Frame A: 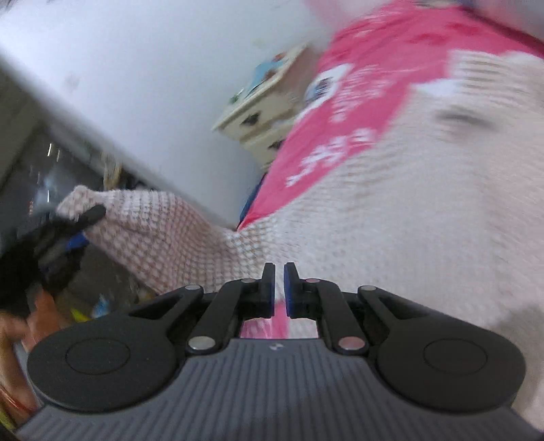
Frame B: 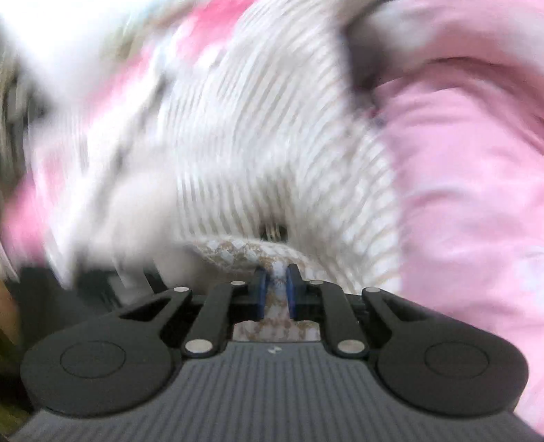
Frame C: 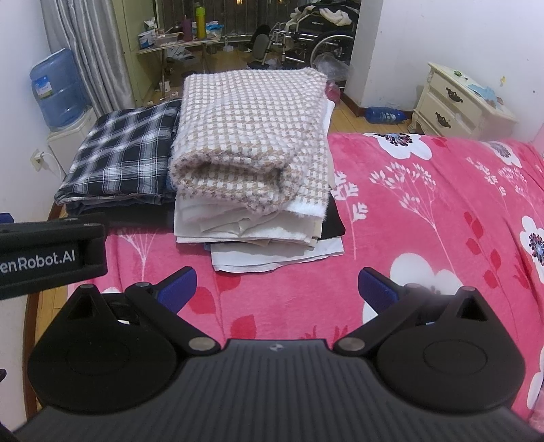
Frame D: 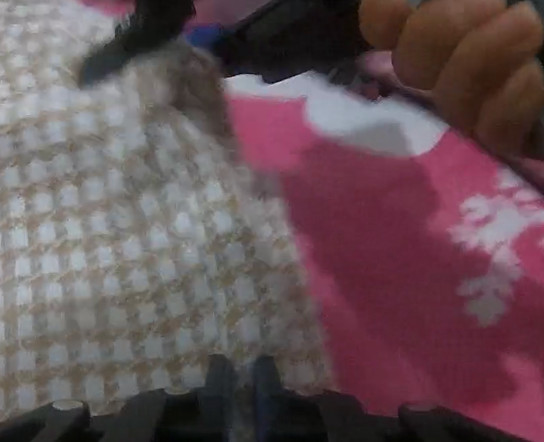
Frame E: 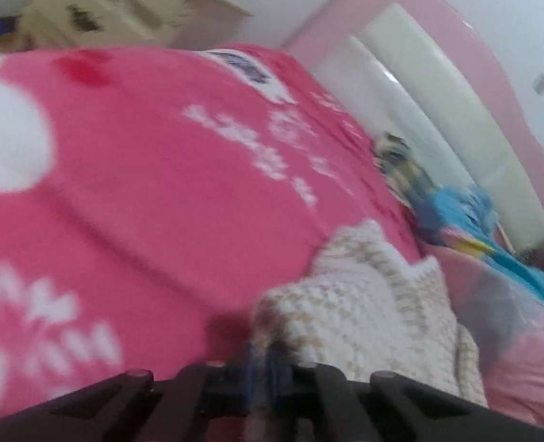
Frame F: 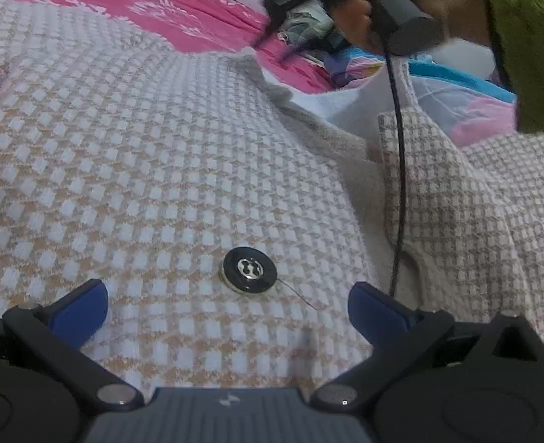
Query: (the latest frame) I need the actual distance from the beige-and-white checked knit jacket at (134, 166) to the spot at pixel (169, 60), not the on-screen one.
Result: roughly 6.9 in
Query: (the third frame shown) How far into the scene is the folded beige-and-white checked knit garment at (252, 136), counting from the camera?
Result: roughly 11.8 in
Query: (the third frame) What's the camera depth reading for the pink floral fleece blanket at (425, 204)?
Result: roughly 20.2 in
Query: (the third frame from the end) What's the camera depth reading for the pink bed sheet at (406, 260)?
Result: roughly 9.7 in
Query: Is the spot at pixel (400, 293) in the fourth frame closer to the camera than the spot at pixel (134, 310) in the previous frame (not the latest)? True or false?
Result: false
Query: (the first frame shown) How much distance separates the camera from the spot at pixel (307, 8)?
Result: roughly 33.7 in
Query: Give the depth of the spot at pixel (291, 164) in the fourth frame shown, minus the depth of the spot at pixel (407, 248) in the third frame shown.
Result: -6.3 in
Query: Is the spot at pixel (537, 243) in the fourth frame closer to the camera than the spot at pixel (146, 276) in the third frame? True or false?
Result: true
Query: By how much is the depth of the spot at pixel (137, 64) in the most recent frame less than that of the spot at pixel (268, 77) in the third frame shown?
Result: 5.8 in
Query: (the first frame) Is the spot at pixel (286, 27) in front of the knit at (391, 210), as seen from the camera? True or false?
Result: false
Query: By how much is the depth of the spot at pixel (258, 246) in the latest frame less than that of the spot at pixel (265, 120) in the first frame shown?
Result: 35.7 in
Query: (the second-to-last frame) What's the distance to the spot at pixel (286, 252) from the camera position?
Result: roughly 11.7 in
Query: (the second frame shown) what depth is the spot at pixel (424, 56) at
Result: roughly 6.5 in
